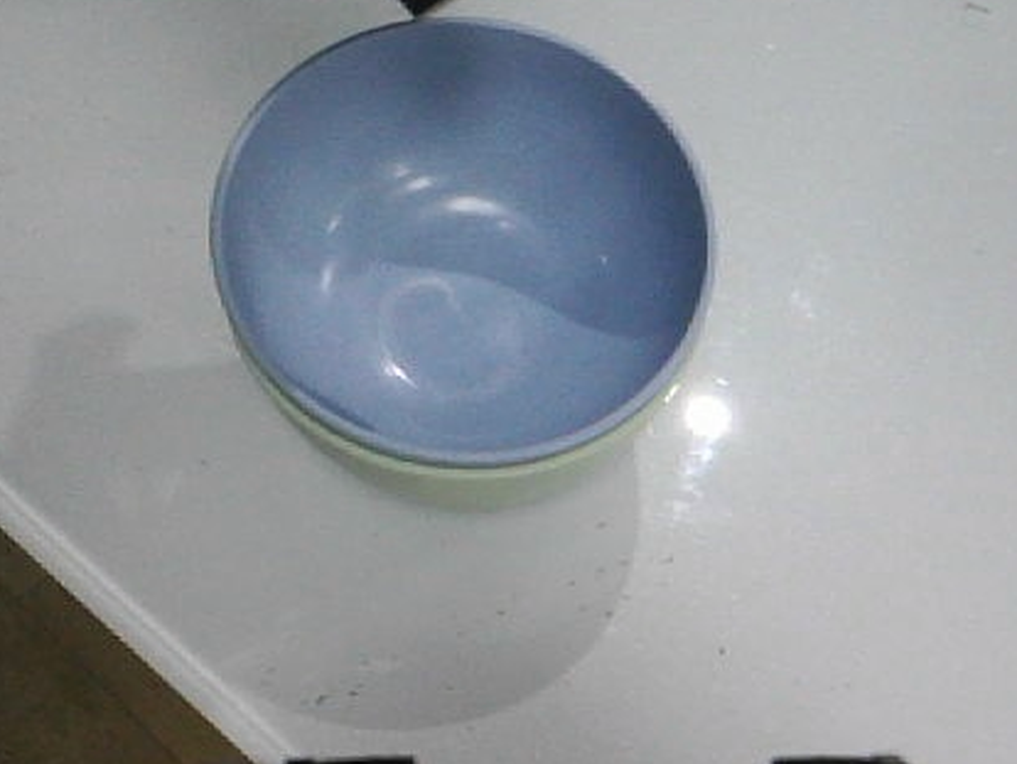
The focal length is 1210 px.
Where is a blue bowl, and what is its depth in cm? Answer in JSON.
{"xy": [458, 232], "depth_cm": 38.5}
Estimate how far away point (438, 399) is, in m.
0.371
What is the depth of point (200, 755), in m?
1.099
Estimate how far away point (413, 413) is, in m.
0.366
